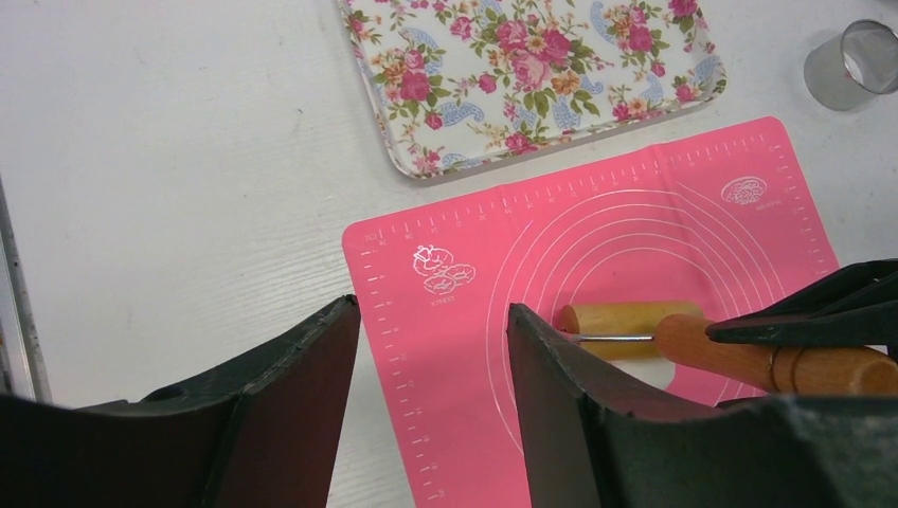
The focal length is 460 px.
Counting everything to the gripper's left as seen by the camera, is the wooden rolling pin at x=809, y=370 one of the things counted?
No.
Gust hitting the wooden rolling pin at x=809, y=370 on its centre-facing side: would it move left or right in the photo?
Right.
